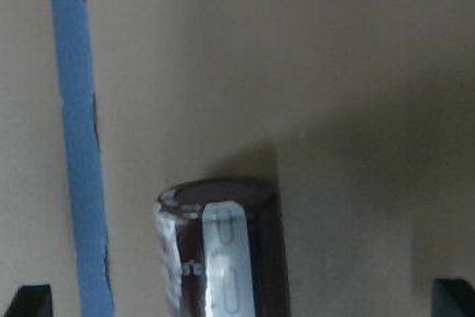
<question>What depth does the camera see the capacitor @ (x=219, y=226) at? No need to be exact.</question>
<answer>I'd say 14 centimeters.</answer>
